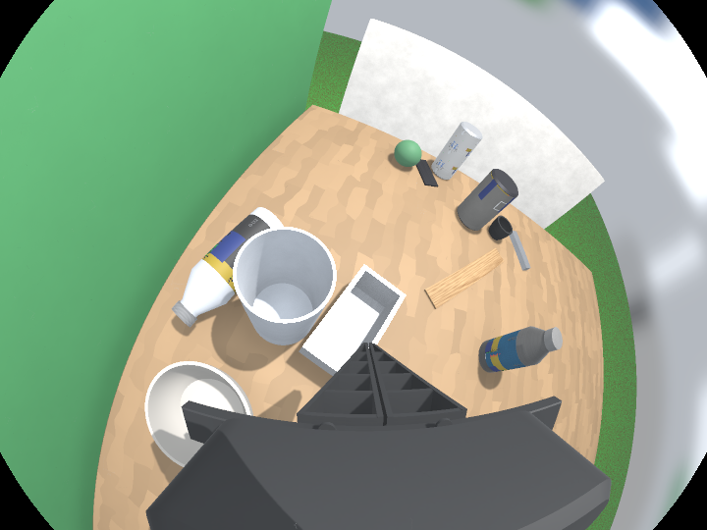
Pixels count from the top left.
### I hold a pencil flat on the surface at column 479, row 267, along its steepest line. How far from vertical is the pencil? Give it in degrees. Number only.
90

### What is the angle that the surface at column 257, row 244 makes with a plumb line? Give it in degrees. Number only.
0

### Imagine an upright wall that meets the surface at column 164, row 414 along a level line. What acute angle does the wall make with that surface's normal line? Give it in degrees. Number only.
78

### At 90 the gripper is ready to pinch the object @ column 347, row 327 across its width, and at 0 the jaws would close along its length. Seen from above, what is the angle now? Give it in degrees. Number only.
58

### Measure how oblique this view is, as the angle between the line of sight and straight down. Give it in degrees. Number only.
30

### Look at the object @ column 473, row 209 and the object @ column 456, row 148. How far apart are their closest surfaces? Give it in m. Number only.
0.07

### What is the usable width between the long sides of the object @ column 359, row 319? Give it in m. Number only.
0.05

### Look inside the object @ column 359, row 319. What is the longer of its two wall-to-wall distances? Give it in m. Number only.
0.11

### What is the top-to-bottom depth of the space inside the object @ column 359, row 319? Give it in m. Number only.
0.05

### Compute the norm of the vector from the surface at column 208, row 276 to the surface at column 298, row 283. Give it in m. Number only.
0.11

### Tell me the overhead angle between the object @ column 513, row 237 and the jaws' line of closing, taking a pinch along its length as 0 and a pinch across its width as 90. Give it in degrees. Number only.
81

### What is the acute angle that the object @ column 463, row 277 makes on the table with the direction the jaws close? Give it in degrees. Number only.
30

